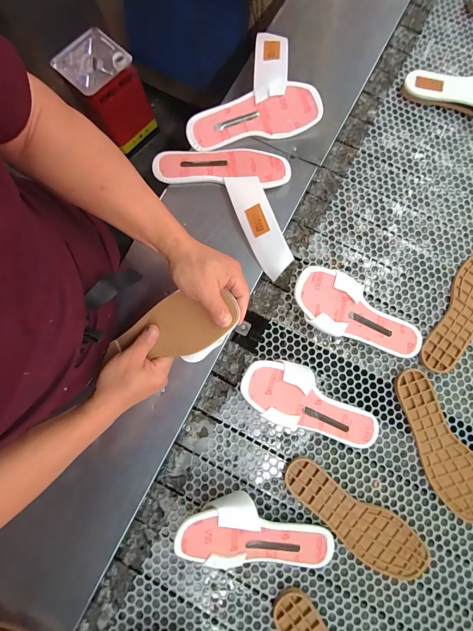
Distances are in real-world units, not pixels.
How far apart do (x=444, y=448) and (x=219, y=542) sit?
394 millimetres

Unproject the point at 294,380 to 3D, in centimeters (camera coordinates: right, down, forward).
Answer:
(9.3, 10.1, 45.4)

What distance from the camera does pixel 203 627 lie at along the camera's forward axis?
0.47 metres

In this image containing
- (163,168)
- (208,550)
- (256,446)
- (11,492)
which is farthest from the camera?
(163,168)

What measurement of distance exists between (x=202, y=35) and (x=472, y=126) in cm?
101.0

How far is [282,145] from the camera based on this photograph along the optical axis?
56.3 cm

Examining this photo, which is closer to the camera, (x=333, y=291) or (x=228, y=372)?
(x=333, y=291)

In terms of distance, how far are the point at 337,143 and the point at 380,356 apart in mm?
437

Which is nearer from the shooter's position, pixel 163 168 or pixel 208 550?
pixel 208 550

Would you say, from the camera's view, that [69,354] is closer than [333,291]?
Yes

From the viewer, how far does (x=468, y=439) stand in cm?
48.3

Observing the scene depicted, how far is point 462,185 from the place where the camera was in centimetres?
54.9

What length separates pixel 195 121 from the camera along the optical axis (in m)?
0.53

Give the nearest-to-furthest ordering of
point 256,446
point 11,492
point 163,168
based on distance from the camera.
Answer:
point 11,492
point 256,446
point 163,168

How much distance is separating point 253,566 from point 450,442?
0.39 m

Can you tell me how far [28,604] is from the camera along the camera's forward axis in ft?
1.60

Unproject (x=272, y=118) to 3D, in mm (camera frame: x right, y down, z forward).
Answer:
(71, -380, 546)

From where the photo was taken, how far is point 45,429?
0.35 m

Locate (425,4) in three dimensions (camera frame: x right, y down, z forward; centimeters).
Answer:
(43.2, -71.0, 62.5)

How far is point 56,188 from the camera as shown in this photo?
1.051ft

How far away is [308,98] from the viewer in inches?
21.01

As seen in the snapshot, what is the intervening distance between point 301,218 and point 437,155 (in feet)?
1.02

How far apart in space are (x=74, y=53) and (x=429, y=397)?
5.401 feet
